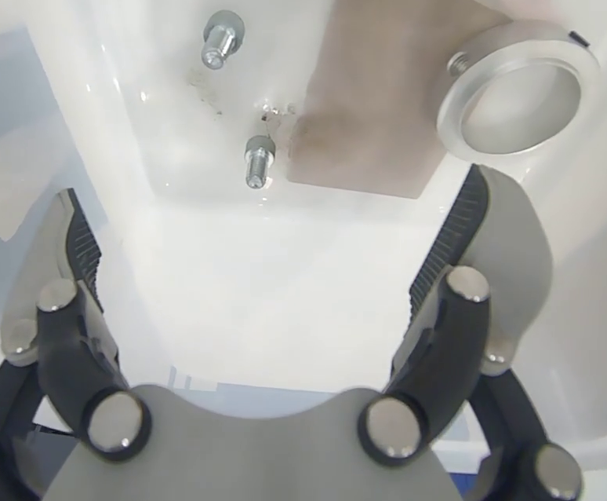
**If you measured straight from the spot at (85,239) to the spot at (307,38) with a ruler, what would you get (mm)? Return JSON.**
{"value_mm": 92}

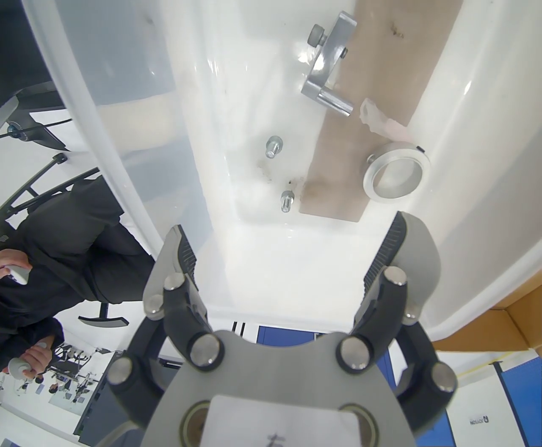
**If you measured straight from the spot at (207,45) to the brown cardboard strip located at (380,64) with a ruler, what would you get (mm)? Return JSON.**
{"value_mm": 107}

